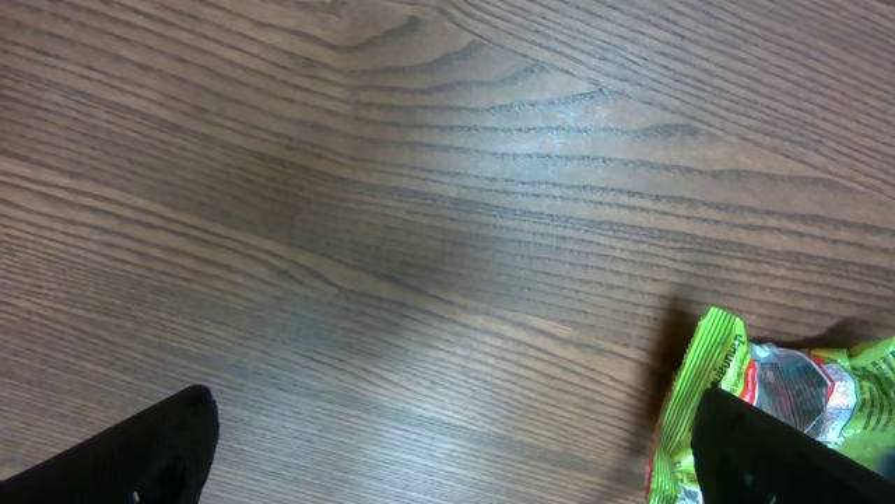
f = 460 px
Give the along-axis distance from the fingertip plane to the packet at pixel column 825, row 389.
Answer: 0.102 metres forward.
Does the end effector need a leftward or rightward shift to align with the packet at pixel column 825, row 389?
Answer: The answer is right.
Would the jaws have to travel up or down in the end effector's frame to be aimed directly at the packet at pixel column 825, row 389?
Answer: Shift down.
